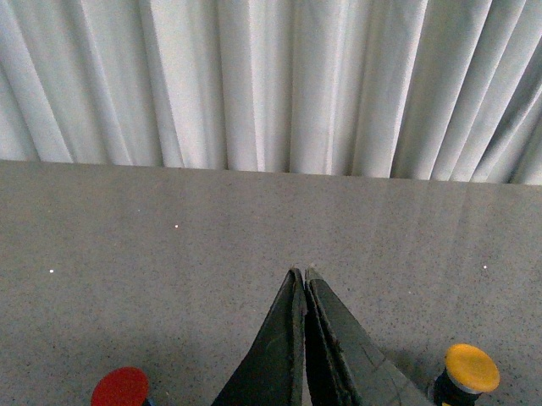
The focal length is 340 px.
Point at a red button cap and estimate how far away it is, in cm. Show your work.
Position in the image: (121, 388)
Endpoints: (96, 386), (148, 386)
Size in pixels = 148 − 96 = 52 px
Real size ≈ 3.8 cm
Depth = focal length × real size / size in pixels = 340 × 3.8 / 52 = 24.8 cm
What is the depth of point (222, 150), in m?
0.720
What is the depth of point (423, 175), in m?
0.695
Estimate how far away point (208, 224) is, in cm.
55.5
